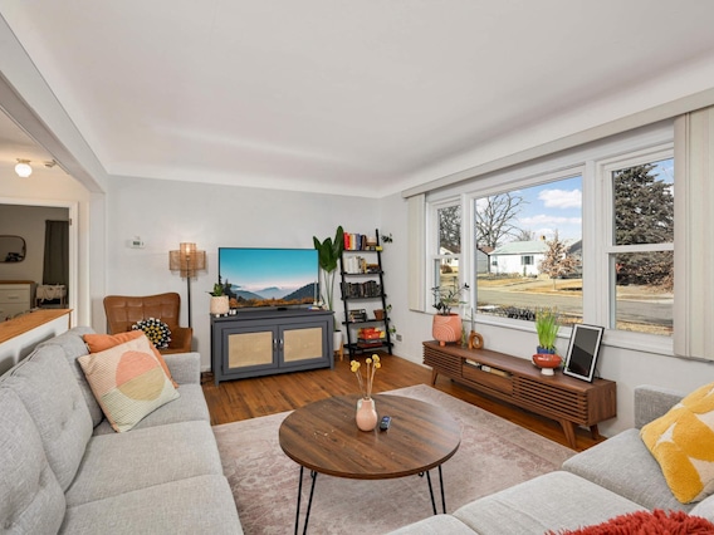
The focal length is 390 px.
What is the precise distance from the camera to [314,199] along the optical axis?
5.39 metres

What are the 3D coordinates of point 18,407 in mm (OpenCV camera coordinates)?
(-1100, 456, 1271)

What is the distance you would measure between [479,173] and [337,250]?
2.23m

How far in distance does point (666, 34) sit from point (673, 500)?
7.12 feet

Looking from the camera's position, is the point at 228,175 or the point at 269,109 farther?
the point at 228,175

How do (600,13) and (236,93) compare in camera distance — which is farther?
(236,93)

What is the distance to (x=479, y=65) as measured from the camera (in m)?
2.29

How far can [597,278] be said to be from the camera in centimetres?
295

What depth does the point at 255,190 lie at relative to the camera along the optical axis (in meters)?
5.01

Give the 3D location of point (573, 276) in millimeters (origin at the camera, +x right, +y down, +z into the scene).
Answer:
(1834, 79, 3239)

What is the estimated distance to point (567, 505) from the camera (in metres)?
1.32

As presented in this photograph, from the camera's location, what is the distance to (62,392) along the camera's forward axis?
5.46 ft

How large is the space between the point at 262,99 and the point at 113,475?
236 cm

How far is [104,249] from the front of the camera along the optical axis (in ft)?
14.0

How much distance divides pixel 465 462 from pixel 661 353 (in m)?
1.48

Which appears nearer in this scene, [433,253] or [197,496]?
[197,496]

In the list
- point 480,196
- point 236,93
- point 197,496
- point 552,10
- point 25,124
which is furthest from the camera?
point 480,196

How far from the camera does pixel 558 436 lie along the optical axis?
9.20 feet

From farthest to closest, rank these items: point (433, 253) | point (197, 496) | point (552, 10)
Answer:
1. point (433, 253)
2. point (552, 10)
3. point (197, 496)

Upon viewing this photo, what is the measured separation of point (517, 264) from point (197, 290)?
362cm

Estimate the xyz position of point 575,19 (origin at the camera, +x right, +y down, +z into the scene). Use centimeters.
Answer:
(106, -120, 186)

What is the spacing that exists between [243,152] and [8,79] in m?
2.34

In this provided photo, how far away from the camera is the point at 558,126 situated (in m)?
3.08
